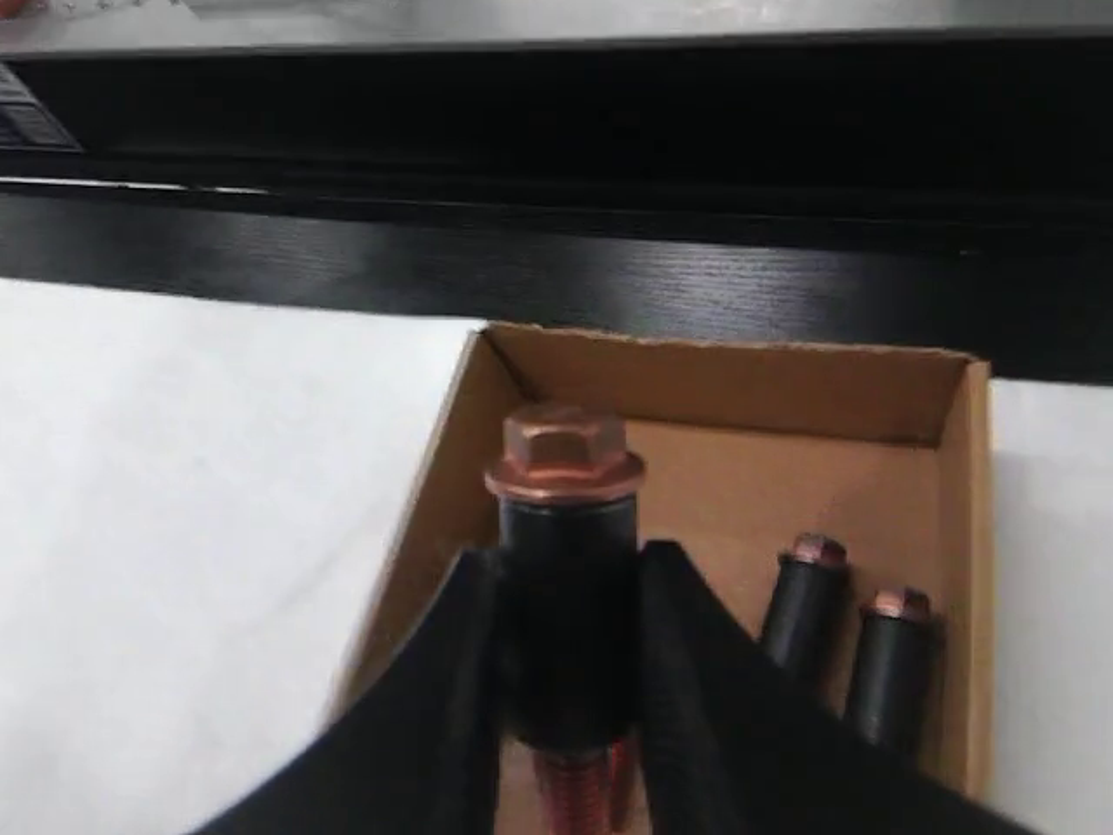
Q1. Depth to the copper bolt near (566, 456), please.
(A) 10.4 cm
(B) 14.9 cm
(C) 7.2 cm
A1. A

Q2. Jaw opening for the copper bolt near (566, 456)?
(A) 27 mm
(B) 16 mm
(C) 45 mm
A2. B

